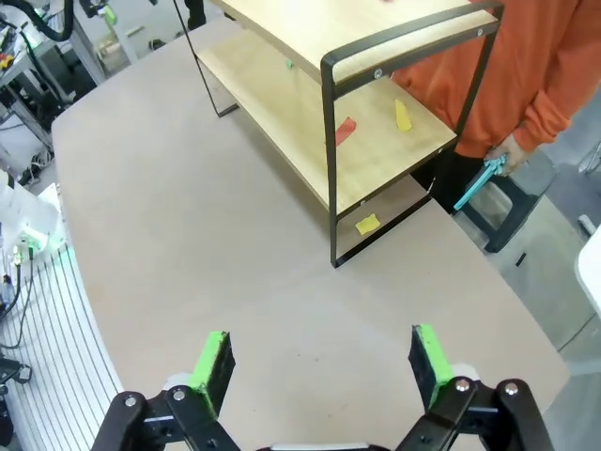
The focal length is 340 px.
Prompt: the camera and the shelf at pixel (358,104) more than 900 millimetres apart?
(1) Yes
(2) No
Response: 2

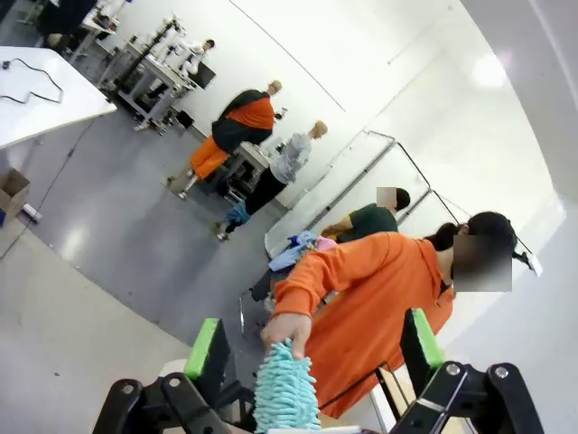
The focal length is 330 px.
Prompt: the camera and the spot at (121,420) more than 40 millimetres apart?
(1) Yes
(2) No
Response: 1

